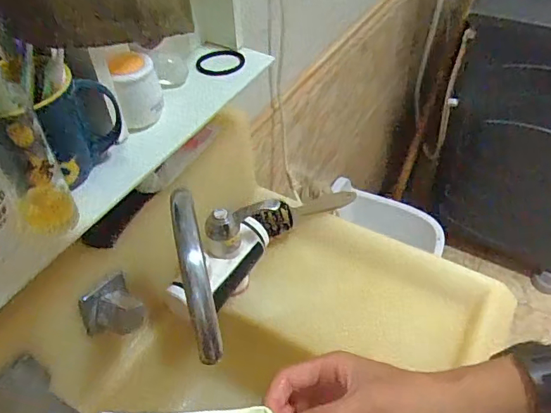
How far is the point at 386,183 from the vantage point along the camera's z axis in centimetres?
177.1

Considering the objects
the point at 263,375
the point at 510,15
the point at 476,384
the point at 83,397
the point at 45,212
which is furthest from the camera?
the point at 510,15

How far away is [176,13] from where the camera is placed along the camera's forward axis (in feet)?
0.883

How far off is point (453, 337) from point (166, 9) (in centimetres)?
58.6

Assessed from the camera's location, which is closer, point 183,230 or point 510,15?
point 183,230

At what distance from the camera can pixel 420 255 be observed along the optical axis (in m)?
0.710

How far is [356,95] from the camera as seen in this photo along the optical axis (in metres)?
1.395

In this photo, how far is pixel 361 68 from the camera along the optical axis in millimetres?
1297

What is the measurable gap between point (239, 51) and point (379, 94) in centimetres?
87.6

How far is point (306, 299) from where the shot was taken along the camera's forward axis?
0.720m

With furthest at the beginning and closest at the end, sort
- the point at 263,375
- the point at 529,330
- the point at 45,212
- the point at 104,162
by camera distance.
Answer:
the point at 529,330 → the point at 263,375 → the point at 104,162 → the point at 45,212

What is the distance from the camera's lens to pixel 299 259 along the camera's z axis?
0.731 meters

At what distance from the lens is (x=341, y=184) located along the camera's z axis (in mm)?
1400

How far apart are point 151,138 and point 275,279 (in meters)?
0.304

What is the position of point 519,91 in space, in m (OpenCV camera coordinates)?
(0.622, -0.294, 1.247)

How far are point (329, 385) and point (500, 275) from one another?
153.7 cm

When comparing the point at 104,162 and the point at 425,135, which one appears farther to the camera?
the point at 425,135

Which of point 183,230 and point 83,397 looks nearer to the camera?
point 183,230

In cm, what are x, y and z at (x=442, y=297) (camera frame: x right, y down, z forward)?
(23.5, 12.8, 68.7)

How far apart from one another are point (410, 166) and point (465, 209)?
240 mm

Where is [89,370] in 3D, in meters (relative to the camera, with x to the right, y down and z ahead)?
(-0.235, 0.208, 0.618)

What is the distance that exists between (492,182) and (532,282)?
40.1cm

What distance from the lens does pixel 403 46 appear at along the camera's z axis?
133.5cm
